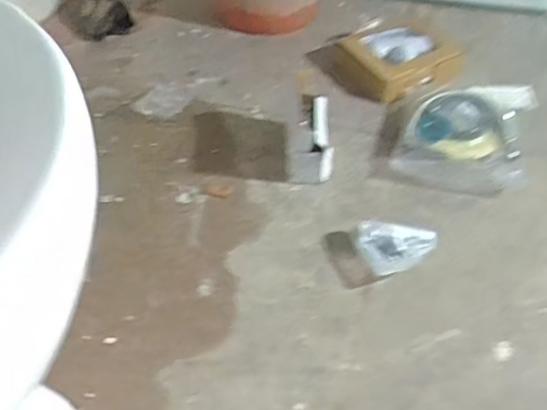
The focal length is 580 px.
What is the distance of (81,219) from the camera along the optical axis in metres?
0.310

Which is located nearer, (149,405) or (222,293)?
(149,405)

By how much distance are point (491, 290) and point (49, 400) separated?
477 millimetres

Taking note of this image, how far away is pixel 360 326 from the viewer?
61.0 cm

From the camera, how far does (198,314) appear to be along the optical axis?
63.1 centimetres

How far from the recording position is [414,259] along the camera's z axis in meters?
0.659

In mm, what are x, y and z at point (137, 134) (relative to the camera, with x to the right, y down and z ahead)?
(-193, -100, 816)

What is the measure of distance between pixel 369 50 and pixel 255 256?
0.416m

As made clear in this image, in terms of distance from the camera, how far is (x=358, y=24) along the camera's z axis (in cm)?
103.8

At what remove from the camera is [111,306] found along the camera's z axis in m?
0.626

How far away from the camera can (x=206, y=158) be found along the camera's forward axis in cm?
79.5

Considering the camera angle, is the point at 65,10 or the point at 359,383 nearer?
the point at 359,383

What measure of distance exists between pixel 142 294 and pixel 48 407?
147mm

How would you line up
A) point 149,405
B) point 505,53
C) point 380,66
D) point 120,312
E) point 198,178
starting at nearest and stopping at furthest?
point 149,405 → point 120,312 → point 198,178 → point 380,66 → point 505,53

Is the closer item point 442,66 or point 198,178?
point 198,178

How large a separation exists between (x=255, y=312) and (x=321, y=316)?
2.83 inches

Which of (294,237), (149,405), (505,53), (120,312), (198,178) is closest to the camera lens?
(149,405)

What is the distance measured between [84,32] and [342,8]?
47.6 cm

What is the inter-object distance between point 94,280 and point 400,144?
17.17 inches

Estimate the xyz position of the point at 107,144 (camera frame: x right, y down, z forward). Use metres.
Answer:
(-0.234, -0.086, 0.812)

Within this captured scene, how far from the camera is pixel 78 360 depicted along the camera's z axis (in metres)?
0.585

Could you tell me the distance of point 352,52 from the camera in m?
0.918

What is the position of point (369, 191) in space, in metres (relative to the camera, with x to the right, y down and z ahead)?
(0.126, -0.018, 0.754)
